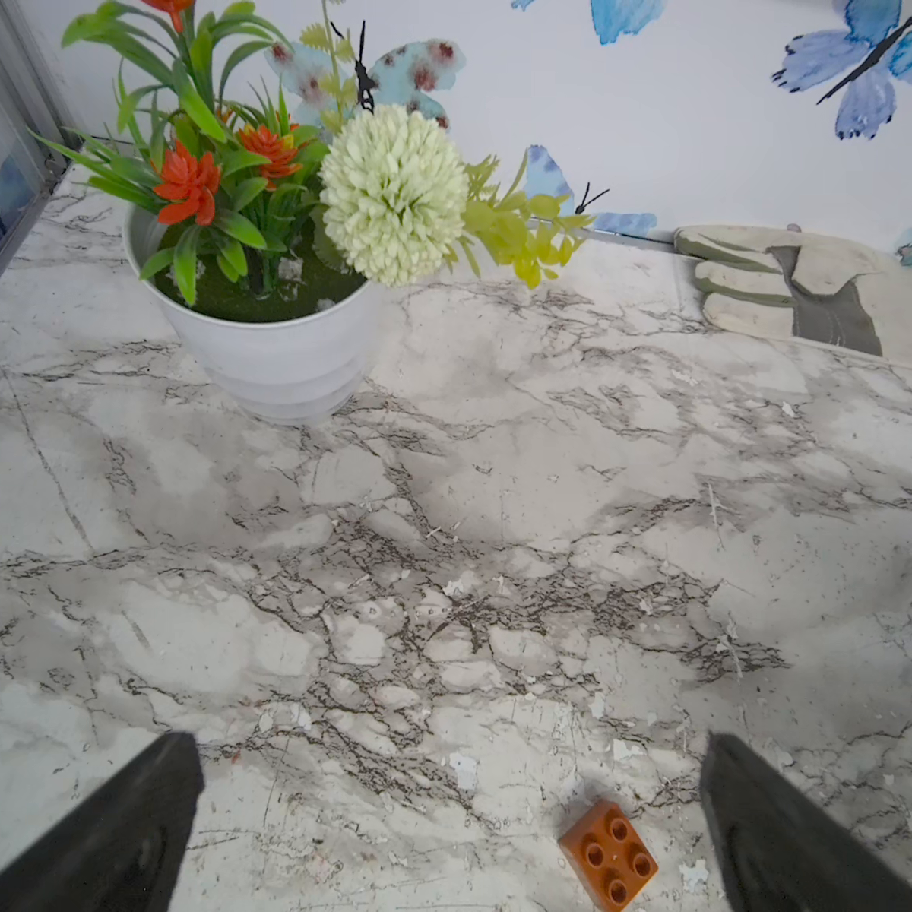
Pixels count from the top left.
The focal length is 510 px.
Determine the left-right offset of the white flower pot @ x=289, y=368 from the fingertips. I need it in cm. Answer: Approximately 7.7 centimeters to the left.
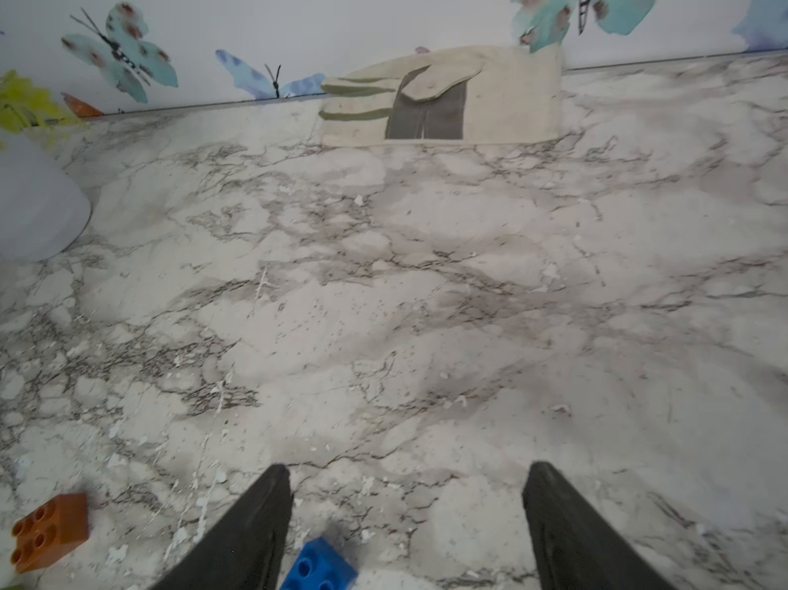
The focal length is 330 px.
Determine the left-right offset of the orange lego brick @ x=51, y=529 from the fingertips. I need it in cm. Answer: Approximately 23.5 centimeters to the left.
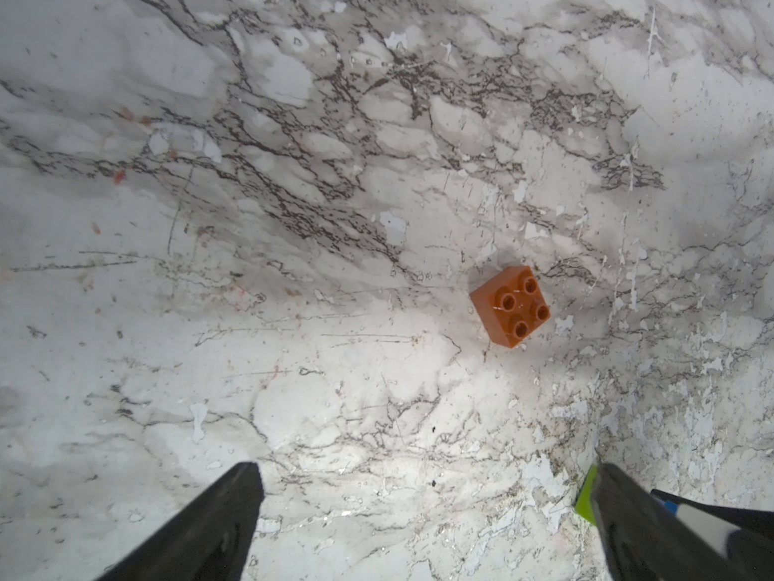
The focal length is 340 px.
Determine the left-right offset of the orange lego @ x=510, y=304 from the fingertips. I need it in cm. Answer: Approximately 4.8 centimeters to the right.
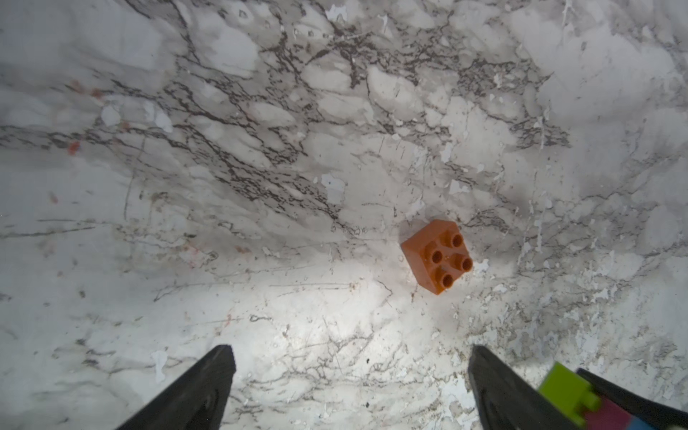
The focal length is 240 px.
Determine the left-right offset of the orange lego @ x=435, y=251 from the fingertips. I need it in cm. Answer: Approximately 5.2 centimeters to the right.
